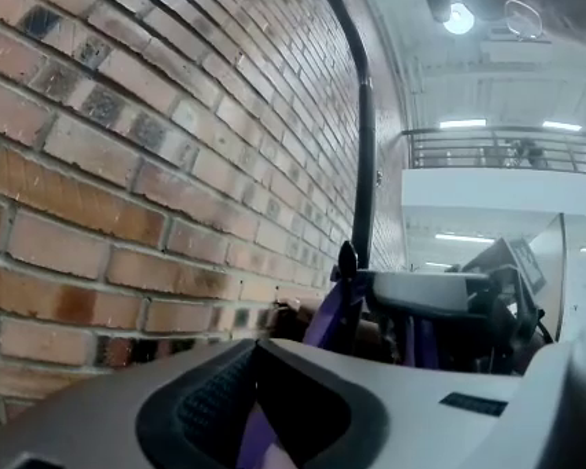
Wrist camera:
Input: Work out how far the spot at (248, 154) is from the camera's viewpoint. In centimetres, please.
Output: Roughly 40 centimetres from the viewpoint.
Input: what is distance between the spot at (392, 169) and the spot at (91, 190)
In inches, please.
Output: Approximately 101 inches.
